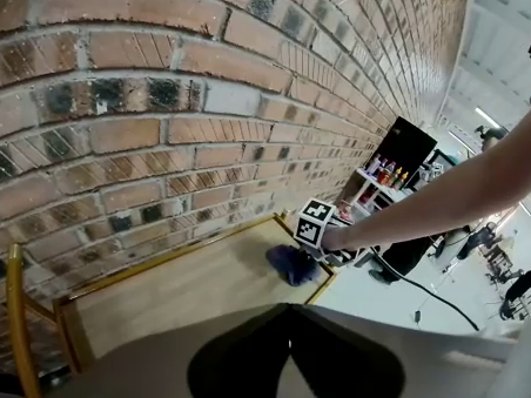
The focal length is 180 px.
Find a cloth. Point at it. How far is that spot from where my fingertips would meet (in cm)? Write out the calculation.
Where the fingertips would meet: at (296, 300), depth: about 11.0 cm
Cloth: at (289, 265), depth: about 46.4 cm
Forward = object depth - fingertip depth = 46.4 - 11.0 = 35.4 cm
Right of the fingertips: about 0.6 cm
Down from the fingertips: about 7.2 cm
Straight-line distance = sqrt(forward^2 + right^2 + down^2) = sqrt(35.4^2 + 0.6^2 + 7.2^2) = 36.1 cm
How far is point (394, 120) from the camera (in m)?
1.044
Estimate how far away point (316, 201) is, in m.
0.389
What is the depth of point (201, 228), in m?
0.484
